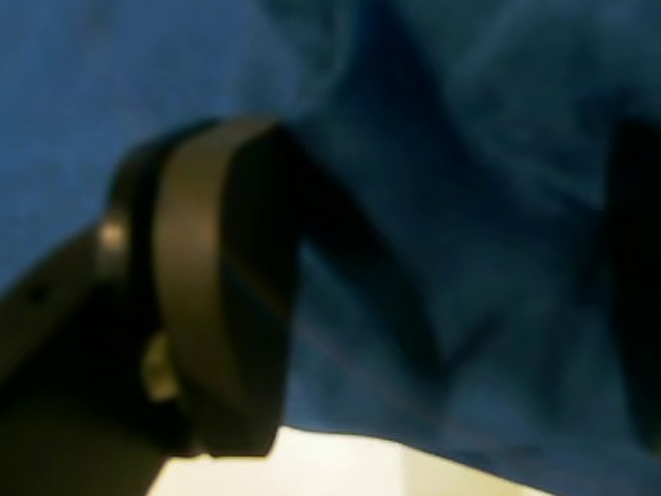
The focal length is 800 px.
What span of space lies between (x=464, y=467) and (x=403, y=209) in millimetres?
54

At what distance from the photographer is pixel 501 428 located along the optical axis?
15.2 cm

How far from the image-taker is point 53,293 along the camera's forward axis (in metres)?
0.086

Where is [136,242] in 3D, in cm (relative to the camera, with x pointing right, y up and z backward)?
(-1.9, 0.1, -8.8)

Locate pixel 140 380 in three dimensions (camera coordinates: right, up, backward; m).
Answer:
(-0.019, -0.014, -0.091)

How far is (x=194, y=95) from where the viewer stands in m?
0.213

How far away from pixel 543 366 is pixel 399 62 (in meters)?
0.066

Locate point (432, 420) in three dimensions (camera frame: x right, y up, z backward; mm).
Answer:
(21, -35, -162)

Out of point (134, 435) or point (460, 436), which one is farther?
point (460, 436)

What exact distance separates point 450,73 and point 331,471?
0.304ft

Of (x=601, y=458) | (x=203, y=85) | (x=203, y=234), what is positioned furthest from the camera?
(x=203, y=85)

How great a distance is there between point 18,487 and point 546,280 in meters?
0.095

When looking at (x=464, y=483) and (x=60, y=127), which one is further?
(x=60, y=127)

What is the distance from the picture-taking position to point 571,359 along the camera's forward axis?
0.141 metres

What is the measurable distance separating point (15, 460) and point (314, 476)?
122 mm

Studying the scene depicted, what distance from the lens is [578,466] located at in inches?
5.64

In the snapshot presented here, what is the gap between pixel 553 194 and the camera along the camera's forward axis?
0.142m

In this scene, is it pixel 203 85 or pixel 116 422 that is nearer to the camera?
pixel 116 422

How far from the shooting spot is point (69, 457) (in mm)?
81

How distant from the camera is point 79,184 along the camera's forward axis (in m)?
0.222

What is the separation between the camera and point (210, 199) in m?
0.087

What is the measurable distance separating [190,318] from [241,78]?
0.401ft

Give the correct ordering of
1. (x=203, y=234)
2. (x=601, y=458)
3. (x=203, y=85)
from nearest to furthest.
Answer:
(x=203, y=234)
(x=601, y=458)
(x=203, y=85)
